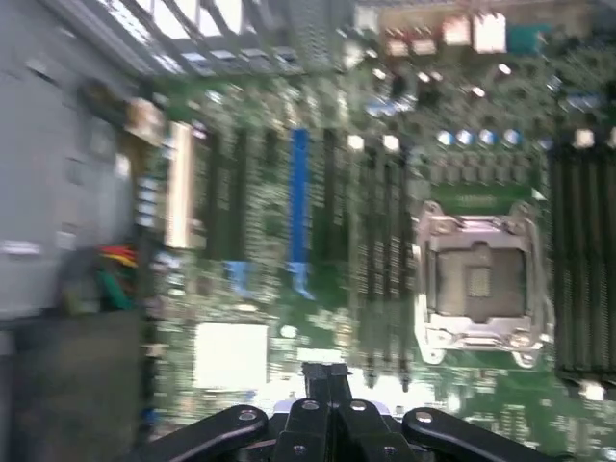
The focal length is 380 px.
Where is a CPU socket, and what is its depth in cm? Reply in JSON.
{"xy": [482, 295], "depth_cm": 23.7}
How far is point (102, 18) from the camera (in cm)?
20.9
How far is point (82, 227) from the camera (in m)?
0.23
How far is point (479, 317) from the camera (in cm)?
23.6
